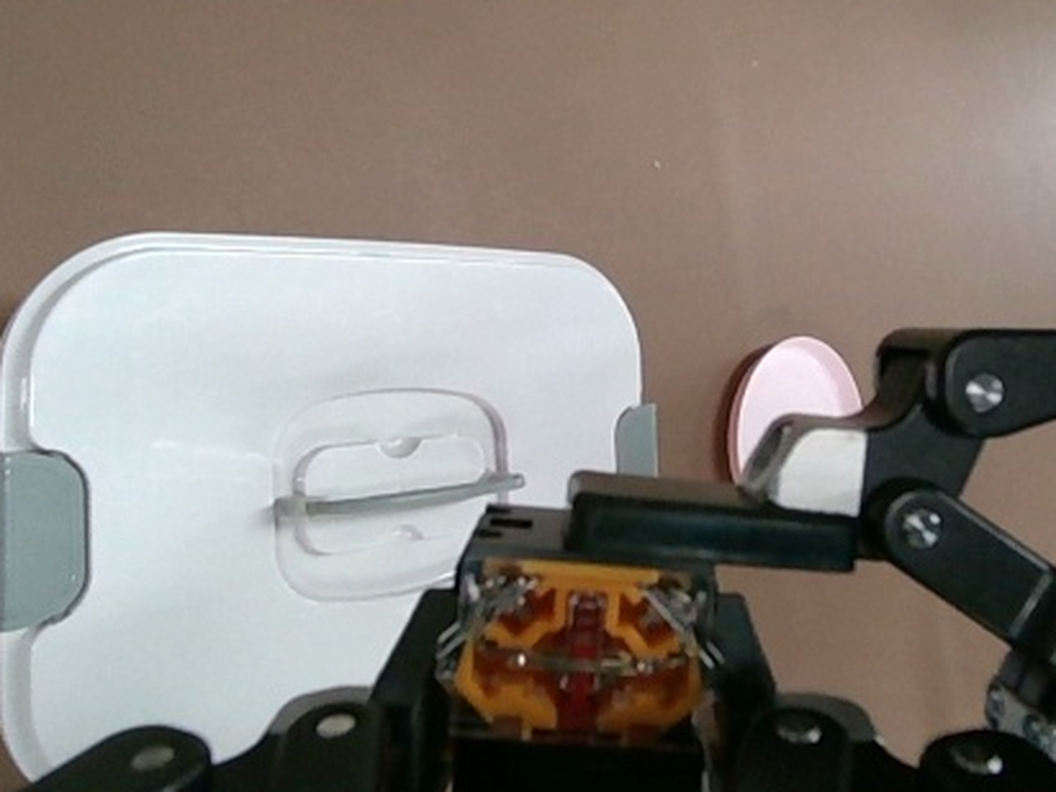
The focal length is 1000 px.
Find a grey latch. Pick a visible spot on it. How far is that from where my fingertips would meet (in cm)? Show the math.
Where the fingertips would meet: at (582, 681), depth ≈ 16.4 cm
Grey latch: at (34, 500), depth ≈ 37.1 cm
Ahead = object depth - fingertip depth = 37.1 - 16.4 = 20.7 cm
Right of the fingertips ≈ -21.9 cm
Down from the fingertips ≈ 1.1 cm
Distance = sqrt(ahead^2 + right^2 + down^2) = sqrt(20.7^2 + (-21.9)^2 + 1.1^2) = 30.2 cm
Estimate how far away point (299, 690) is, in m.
0.44
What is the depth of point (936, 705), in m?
1.03
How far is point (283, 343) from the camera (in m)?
0.44
